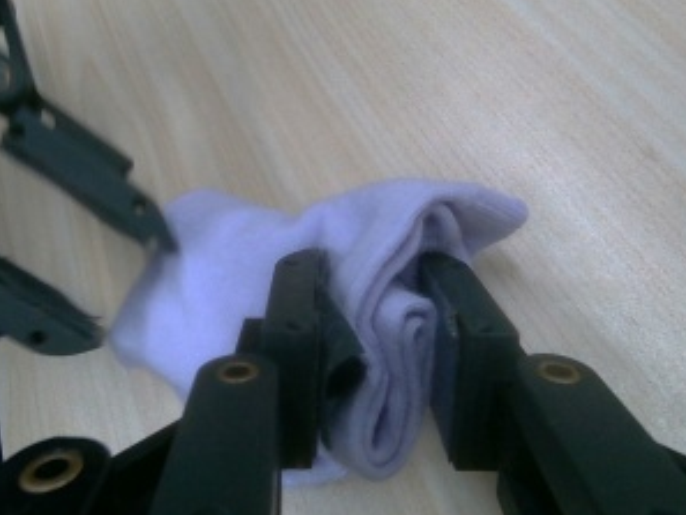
Figure out the depth difference between the surface at (430, 42) and the closer surface at (534, 342) 3.2 cm
Compute the depth of the surface at (562, 402) in camera coordinates. 6.2 cm
Who's closer to the camera, the surface at (673, 504) or the surface at (416, 172)? the surface at (673, 504)
